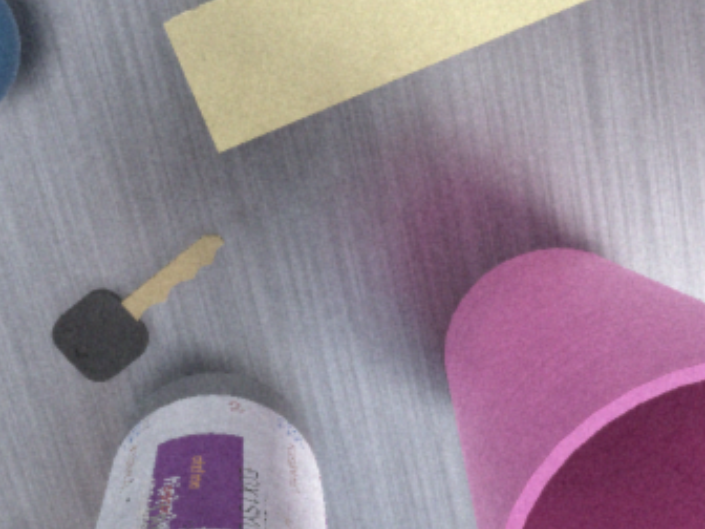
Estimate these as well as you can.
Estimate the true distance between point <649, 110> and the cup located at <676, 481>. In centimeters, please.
9.8 centimeters

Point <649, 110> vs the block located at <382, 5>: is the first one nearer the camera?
no

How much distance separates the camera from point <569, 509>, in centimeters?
25.2 centimeters

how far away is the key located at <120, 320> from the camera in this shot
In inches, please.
10.0 inches

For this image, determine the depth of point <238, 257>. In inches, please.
10.1 inches

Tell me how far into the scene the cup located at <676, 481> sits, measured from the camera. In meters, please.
0.250 meters

